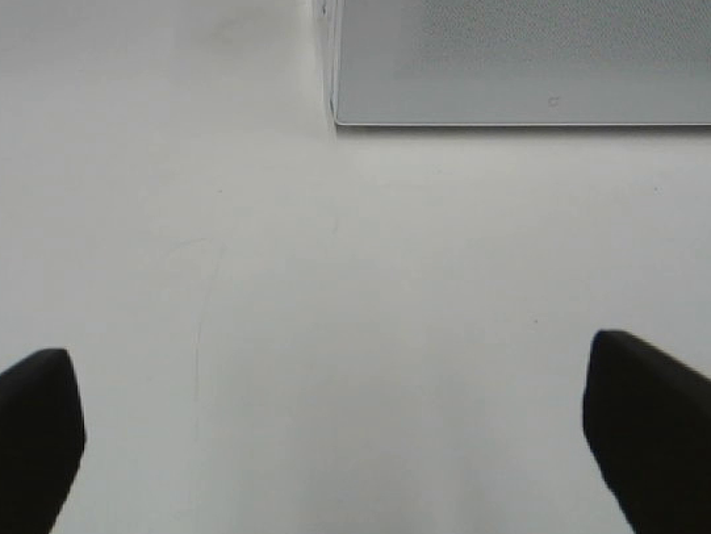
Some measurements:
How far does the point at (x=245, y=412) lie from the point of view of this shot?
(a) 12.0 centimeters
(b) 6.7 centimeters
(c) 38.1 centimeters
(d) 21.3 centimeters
c
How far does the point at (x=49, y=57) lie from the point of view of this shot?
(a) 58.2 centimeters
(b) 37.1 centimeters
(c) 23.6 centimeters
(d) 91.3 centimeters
a
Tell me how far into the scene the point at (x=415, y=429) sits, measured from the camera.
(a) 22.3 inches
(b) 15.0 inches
b
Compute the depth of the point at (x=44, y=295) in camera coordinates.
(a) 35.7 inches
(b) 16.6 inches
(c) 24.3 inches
b
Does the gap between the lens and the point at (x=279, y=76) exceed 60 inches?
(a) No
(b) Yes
a
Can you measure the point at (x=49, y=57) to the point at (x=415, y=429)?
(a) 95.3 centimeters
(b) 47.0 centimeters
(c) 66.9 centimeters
b
